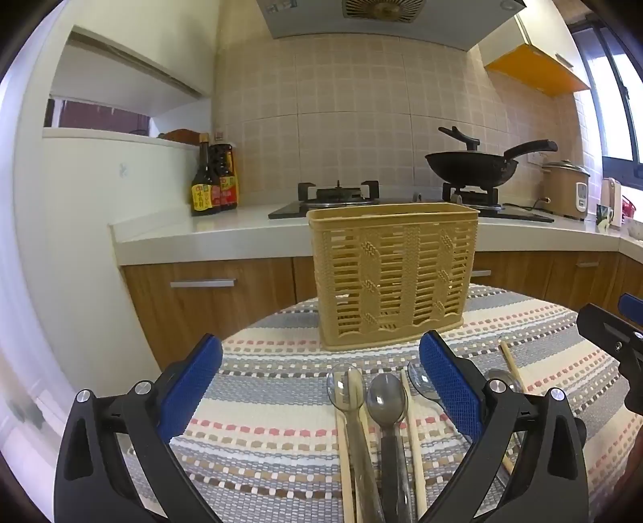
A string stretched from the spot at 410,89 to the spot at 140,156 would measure 98 cm.
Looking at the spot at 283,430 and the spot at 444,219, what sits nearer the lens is the spot at 283,430.
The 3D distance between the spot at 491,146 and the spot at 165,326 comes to 134 cm.
